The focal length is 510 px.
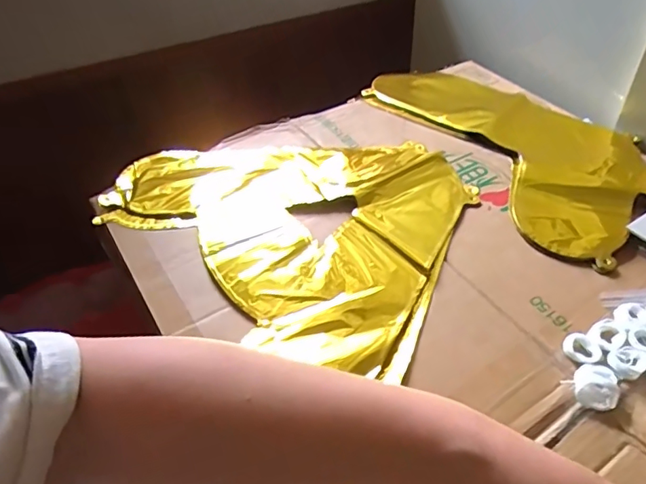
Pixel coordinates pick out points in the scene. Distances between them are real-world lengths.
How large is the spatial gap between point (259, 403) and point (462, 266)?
0.291 metres

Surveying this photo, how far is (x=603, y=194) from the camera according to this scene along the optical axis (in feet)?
1.764

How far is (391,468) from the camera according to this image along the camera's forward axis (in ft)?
0.812

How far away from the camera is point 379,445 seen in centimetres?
24.2

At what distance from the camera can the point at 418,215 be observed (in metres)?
0.520

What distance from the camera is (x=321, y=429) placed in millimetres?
243

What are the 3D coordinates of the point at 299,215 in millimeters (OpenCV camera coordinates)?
(-24, -27, 540)

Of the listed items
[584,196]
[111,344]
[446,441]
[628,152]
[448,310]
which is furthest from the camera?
[628,152]

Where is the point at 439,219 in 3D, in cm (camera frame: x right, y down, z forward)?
(12.0, -2.3, 52.3)

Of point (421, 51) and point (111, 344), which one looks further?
point (421, 51)

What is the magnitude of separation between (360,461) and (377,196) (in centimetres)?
33.3

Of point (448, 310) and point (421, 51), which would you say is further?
point (421, 51)

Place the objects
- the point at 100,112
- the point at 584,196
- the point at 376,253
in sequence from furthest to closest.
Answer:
the point at 100,112
the point at 584,196
the point at 376,253

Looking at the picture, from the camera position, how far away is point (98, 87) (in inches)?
39.39

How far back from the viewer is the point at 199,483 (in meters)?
0.258

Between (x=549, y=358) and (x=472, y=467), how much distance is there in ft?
0.664

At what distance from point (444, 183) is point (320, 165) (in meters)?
0.142

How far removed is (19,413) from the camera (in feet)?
0.744

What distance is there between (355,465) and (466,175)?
0.413 meters

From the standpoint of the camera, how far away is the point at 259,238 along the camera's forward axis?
1.677 ft

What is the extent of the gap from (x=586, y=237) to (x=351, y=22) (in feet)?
2.593

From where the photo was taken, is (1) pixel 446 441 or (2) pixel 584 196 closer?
(1) pixel 446 441

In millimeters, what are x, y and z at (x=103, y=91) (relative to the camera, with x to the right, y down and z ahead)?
(-418, -289, 1016)
